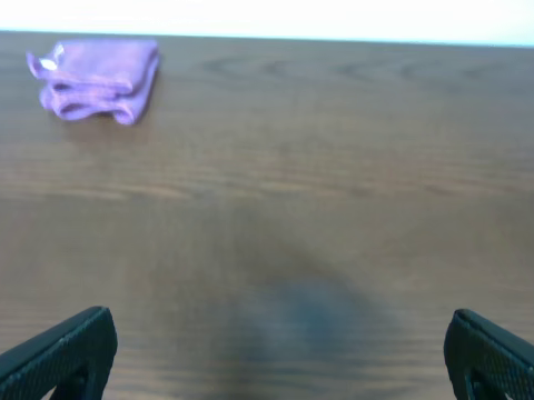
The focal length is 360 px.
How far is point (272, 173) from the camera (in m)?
0.381
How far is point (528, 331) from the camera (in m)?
0.284
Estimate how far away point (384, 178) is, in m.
0.388
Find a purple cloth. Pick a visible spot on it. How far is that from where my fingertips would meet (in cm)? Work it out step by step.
Where the fingertips would meet: pixel (274, 328), depth ≈ 9.5 cm
Purple cloth: pixel (98, 71), depth ≈ 41.2 cm
Forward = object depth - fingertip depth = 41.2 - 9.5 = 31.7 cm
Right of the fingertips ≈ -20.5 cm
Down from the fingertips ≈ -18.2 cm
Total distance = √(forward² + right² + down²) = √(31.7² + (-20.5)² + (-18.2)²) = 41.9 cm
